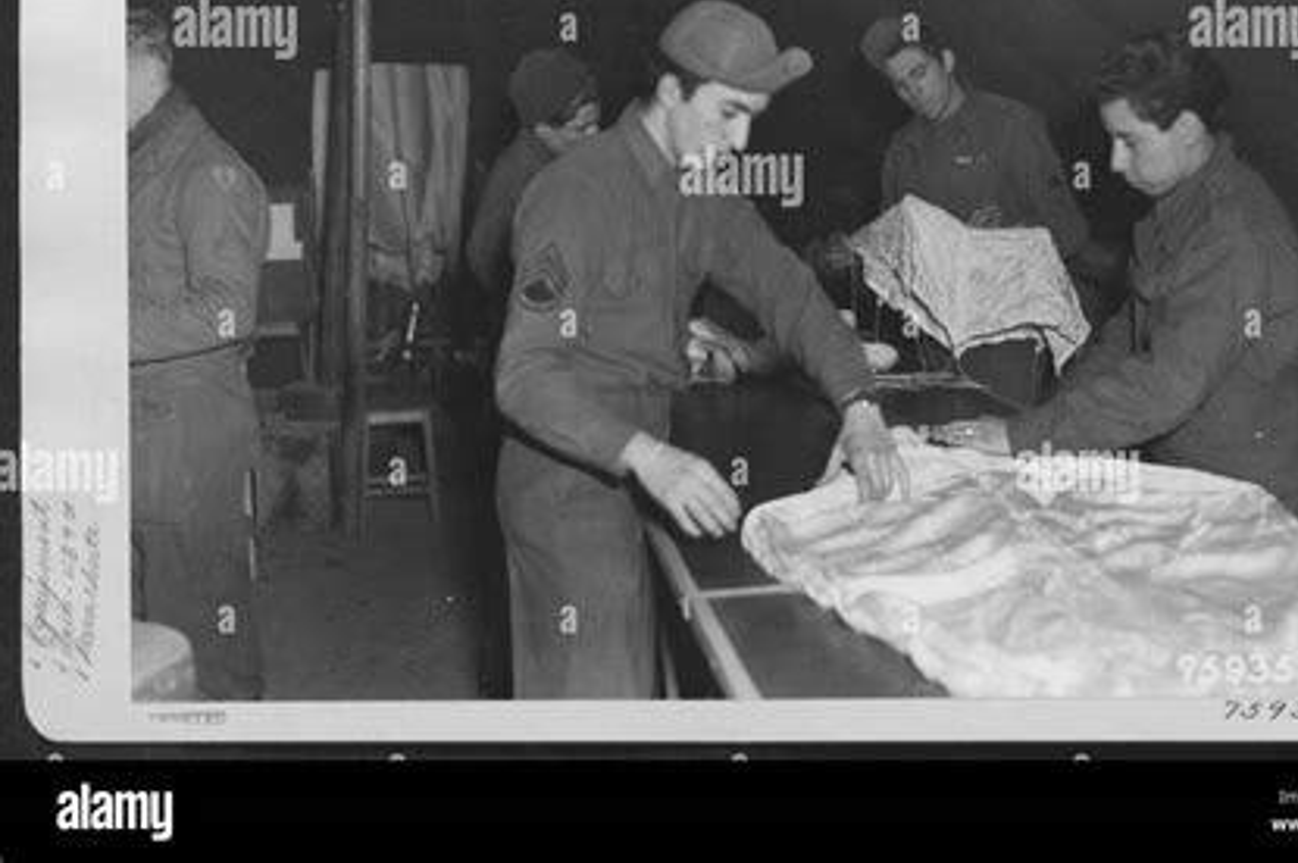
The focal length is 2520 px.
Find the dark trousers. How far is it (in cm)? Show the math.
Location: (195, 520)
Endpoints: (182, 370), (214, 698)
Size in the image = √((214 - 182)² + (698 - 370)²) = 330 px
Physical size ≈ 60.4 cm
Distance from the camera = focal length · physical size / size in the image = 2520 · 60.4 / 330 = 461.2 cm
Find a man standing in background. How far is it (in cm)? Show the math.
Location: (192, 367)
Endpoints: (148, 10), (211, 698)
Size in the image = √((211 - 148)² + (698 - 10)²) = 691 px
Physical size ≈ 125.9 cm
Distance from the camera = focal length · physical size / size in the image = 2520 · 125.9 / 691 = 459.1 cm
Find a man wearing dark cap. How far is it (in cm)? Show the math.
Location: (636, 358)
Endpoints: (567, 695), (724, 1)
Size in the image = √((724 - 567)² + (695 - 1)²) = 712 px
Physical size ≈ 128.0 cm
Distance from the camera = focal length · physical size / size in the image = 2520 · 128.0 / 712 = 453.0 cm
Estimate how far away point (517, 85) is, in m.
4.572
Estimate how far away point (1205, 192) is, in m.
4.623
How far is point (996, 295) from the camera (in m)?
4.669
